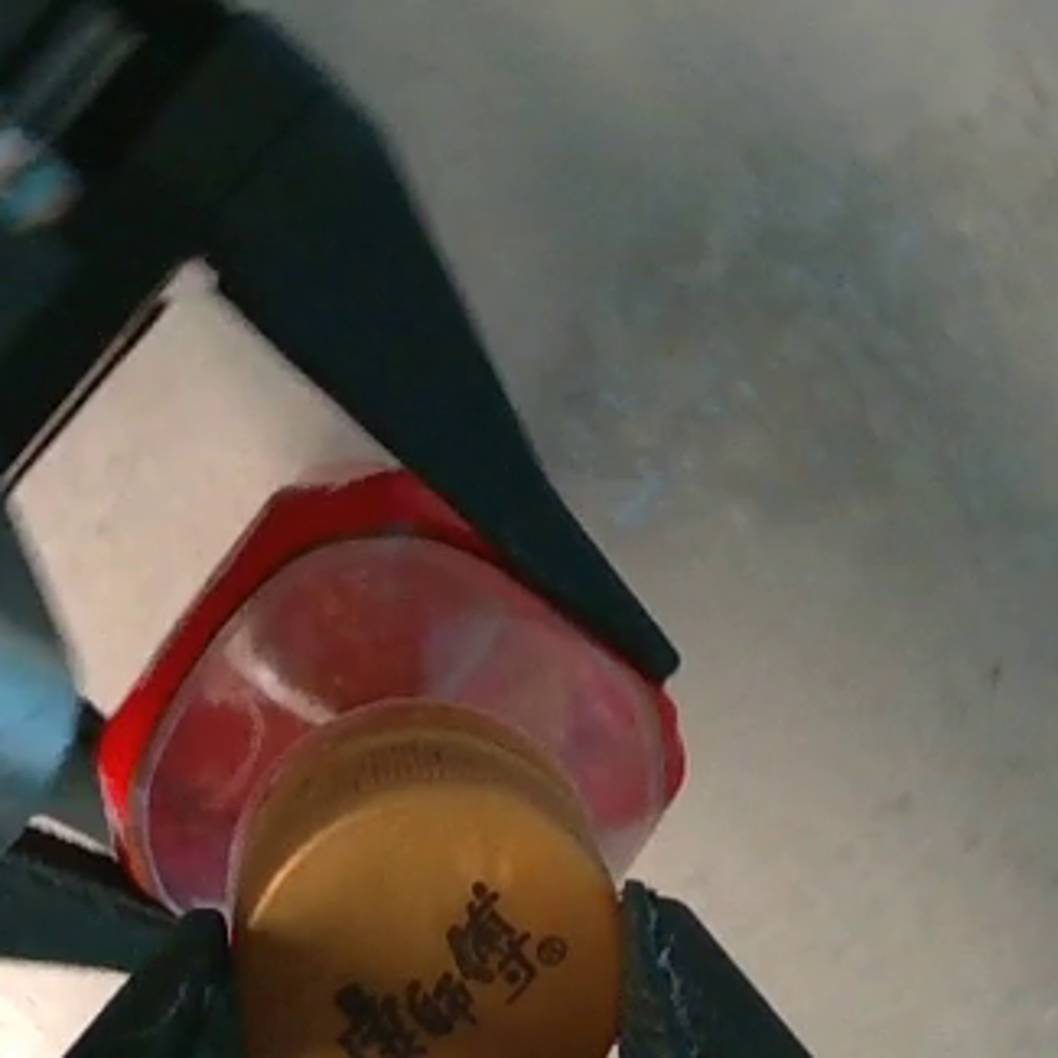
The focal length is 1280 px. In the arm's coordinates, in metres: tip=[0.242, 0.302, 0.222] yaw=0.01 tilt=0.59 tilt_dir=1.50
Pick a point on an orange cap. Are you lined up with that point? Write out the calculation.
Orange cap: at (424, 974)
Where the gripper would land: (389, 764)
Gap right in the picture ≈ -0.001 m
Gap up in the picture ≈ 0.001 m
Picture right, in the arm's axes = (cos(yaw), sin(yaw)) = (cos(0.01), sin(0.01)) = (1.000, 0.010)
Picture up, in the arm's axes = (-sin(yaw), cos(yaw)) = (-0.010, 1.000)
Move = gap right × picture right + gap up × picture up = -0.001 × (1.000, 0.010) + 0.001 × (-0.010, 1.000) = (-0.001, 0.001) m
New position = tip + move = (0.242, 0.302) + (-0.001, 0.001) = (0.241, 0.303) m
Length of the move = √((-0.001)² + 0.001²) = 0.001 m
Lined up (within 0.02 m)? 0.001 < 0.02, so yes
